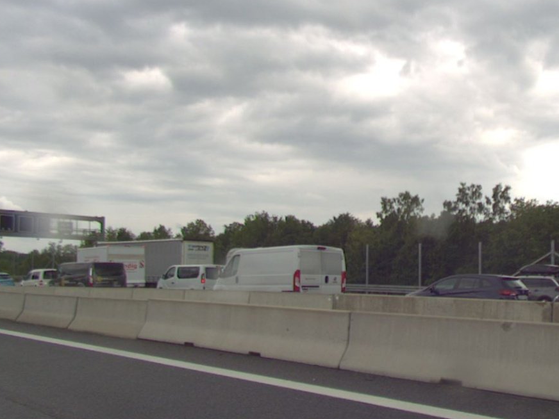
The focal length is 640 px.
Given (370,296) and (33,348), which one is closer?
(33,348)

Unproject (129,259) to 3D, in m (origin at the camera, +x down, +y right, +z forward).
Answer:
(2.95, -8.62, 40.15)

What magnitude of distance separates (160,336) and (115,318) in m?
2.29

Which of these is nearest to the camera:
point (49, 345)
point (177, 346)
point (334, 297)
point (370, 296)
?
point (177, 346)

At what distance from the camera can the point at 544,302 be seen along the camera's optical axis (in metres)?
11.1

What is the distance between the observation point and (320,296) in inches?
632

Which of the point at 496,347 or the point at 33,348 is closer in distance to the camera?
the point at 496,347

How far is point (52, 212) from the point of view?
83.7 meters

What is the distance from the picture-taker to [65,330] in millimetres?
15839

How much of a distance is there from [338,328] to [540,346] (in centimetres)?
332

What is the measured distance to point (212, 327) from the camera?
11.7 metres

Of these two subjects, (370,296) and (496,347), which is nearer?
(496,347)

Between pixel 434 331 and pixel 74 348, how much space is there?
7073 millimetres

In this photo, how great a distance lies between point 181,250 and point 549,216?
42014 millimetres

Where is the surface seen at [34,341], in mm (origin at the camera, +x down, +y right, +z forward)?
(2560, -4691, 13531)

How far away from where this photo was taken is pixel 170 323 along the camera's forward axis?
505 inches

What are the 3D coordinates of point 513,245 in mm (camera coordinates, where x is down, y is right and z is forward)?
(3809, 26311, 68663)

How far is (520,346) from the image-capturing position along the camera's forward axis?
6.80m

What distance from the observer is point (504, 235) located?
7555 centimetres

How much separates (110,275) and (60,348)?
19.8 metres

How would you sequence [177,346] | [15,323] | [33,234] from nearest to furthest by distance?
[177,346], [15,323], [33,234]

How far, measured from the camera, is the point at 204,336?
11.8 metres

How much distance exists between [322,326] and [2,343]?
22.6 feet
